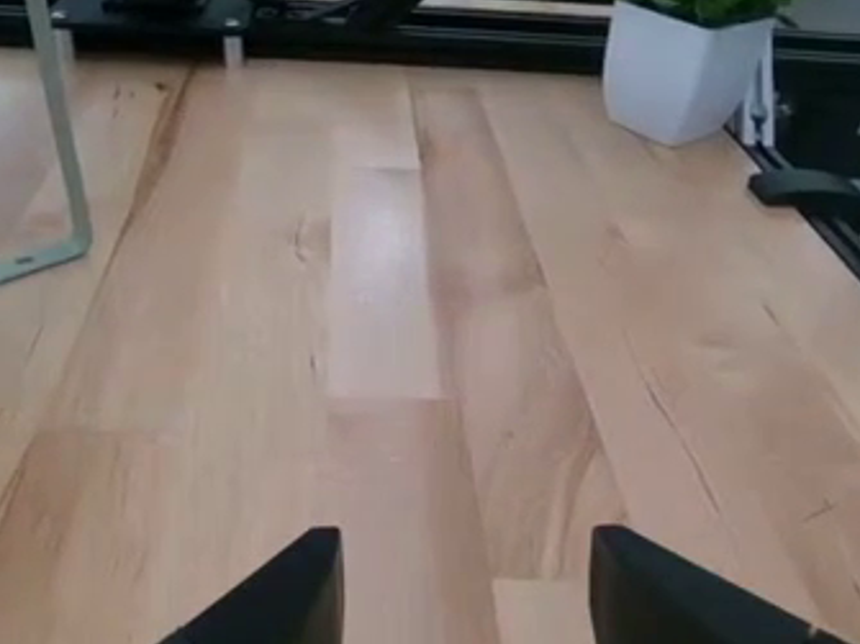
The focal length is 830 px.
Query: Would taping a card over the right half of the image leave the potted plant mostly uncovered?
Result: no
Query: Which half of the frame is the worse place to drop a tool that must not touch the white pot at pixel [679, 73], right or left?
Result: right
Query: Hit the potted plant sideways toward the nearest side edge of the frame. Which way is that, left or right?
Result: right
